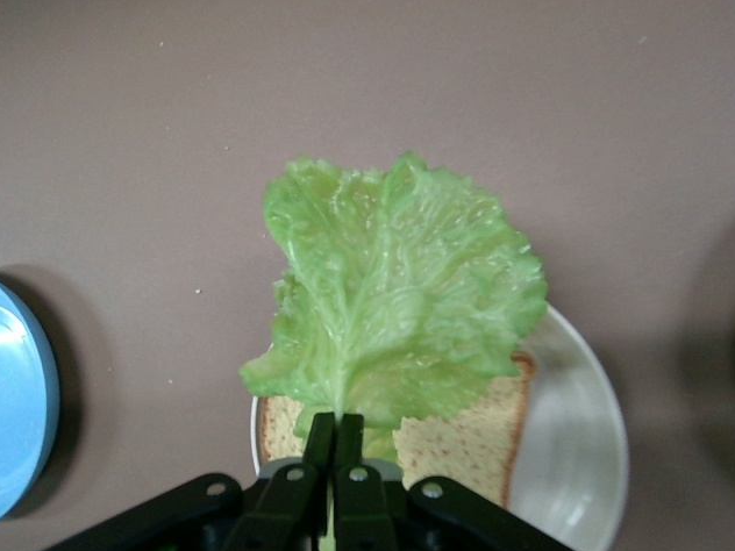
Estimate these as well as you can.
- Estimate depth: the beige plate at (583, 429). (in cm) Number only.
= 22.5
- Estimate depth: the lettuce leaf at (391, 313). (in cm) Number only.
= 14.8
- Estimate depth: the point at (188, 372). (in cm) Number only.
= 30.7
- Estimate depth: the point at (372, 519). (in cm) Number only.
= 9.2
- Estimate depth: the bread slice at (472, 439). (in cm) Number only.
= 23.1
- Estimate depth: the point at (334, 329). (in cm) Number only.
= 15.1
